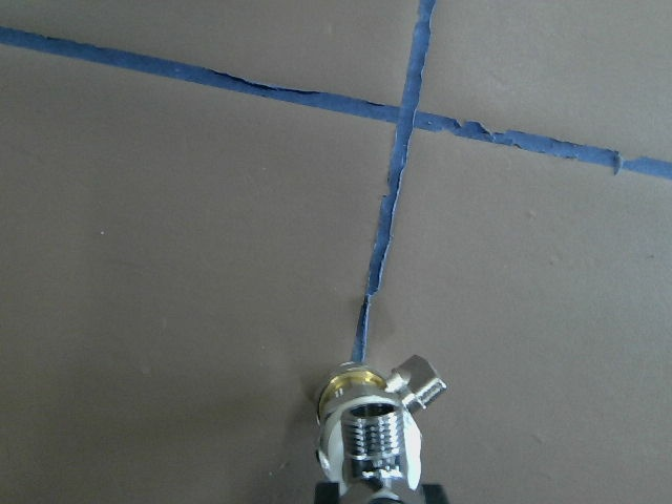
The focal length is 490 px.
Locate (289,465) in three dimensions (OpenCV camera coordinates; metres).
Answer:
(-0.026, 0.119, 0.267)

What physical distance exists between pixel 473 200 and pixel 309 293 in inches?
4.26

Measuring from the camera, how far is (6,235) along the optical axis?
0.272 meters

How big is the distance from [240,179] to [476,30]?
0.537 ft

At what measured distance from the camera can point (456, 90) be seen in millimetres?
284

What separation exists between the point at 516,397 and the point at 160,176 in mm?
237

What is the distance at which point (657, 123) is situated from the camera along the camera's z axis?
285mm

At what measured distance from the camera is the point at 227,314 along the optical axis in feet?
0.894

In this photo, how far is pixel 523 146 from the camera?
0.282m

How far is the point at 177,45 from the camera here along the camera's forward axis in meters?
0.282

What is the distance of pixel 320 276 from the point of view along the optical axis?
27.5 centimetres

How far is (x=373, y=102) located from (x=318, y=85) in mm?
33

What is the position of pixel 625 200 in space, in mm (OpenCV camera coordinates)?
(167, -29, 282)

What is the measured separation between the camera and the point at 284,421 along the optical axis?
0.269 metres

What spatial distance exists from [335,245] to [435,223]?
0.059 meters

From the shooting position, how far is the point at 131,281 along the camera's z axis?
0.894 ft

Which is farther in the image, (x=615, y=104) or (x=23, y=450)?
(x=615, y=104)

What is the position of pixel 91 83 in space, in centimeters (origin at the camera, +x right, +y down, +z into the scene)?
(-14.1, -9.6, 27.9)

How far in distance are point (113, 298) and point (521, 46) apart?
0.277 m
